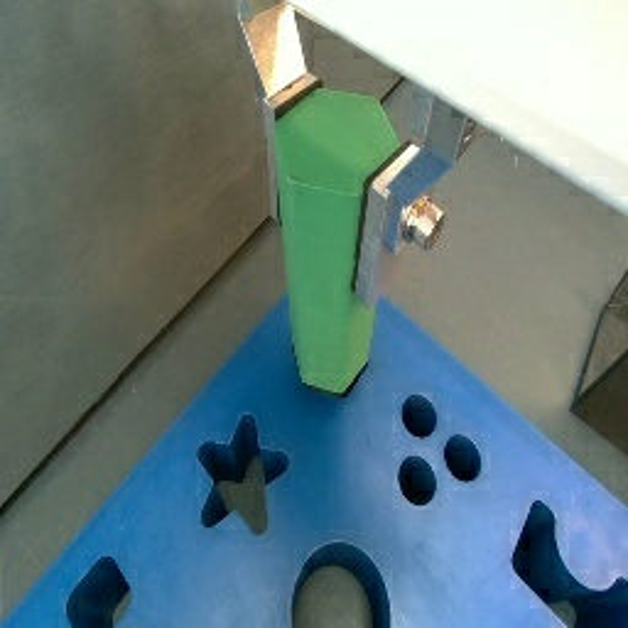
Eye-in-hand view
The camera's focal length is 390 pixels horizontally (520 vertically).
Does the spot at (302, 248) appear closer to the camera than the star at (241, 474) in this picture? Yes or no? yes
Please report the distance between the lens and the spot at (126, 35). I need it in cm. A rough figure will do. Depth: 26 centimeters.
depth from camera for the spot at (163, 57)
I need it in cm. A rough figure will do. I'd estimate 27 centimeters.
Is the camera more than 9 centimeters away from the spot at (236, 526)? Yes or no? yes
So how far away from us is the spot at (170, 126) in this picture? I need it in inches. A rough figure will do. 11 inches from the camera.
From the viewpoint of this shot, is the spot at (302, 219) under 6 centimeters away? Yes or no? no
